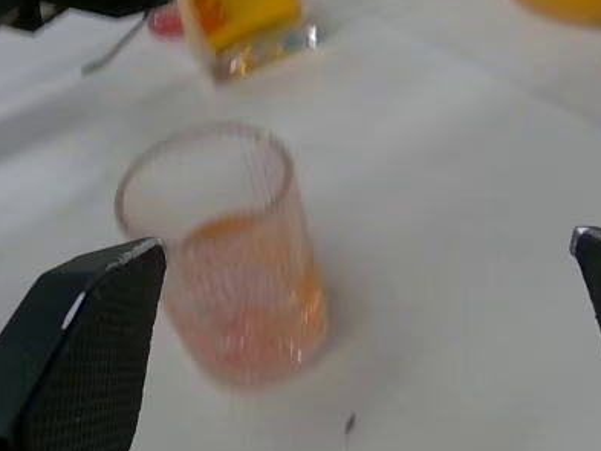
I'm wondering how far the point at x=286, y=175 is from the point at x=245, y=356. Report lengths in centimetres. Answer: 8.4 cm
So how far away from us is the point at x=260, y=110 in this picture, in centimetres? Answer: 41.4 cm
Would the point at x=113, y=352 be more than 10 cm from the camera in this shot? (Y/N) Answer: N
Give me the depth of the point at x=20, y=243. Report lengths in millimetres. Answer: 353 mm
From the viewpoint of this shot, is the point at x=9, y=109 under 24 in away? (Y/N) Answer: Y
